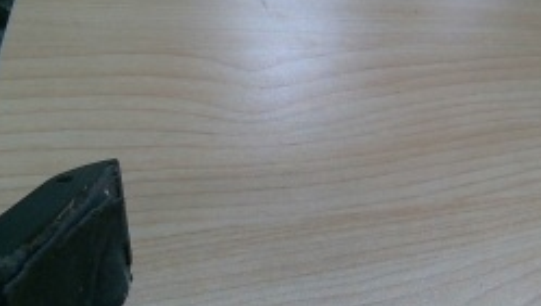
Along the camera's viewing axis, point x=103, y=298 is 8.4 cm out.
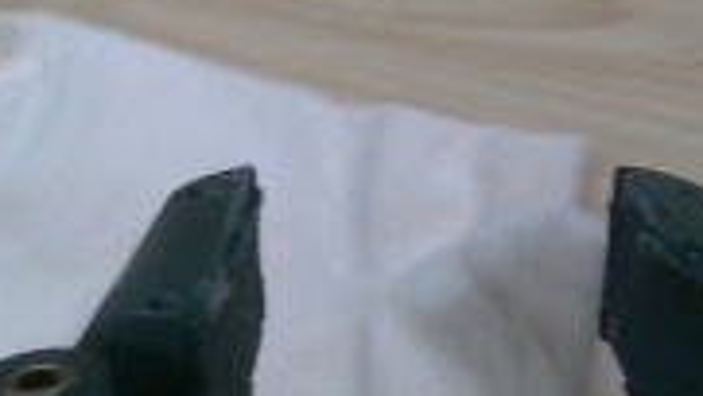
Along the camera's viewing axis, point x=219, y=370 is 7.5 cm out.
